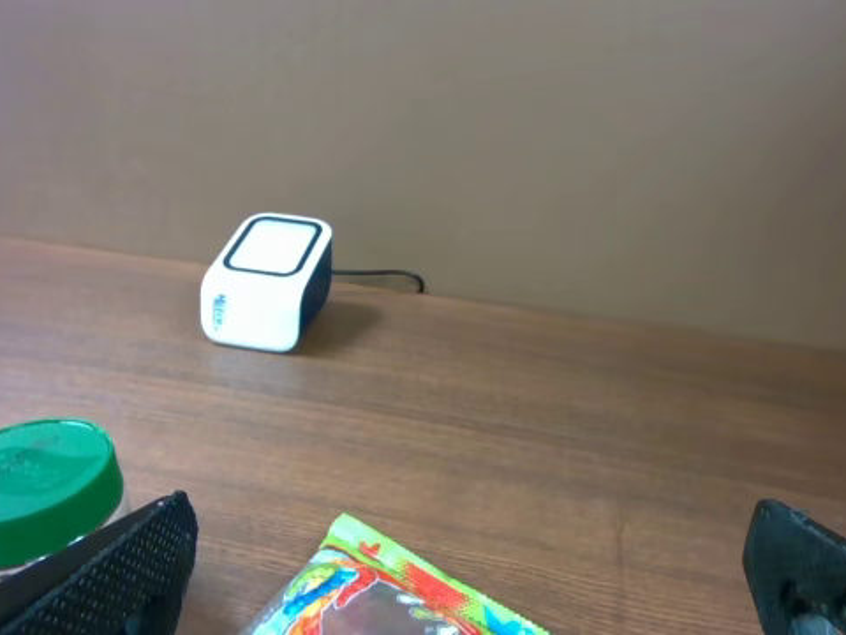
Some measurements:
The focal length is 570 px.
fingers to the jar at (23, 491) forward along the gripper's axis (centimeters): 10.2
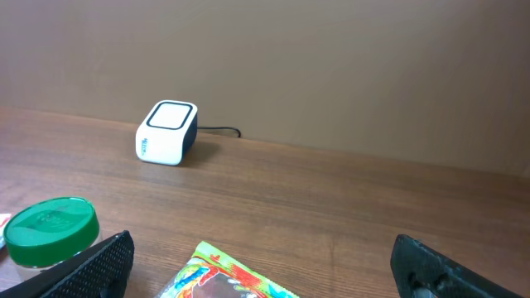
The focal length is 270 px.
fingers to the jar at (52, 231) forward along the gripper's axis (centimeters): 10.1
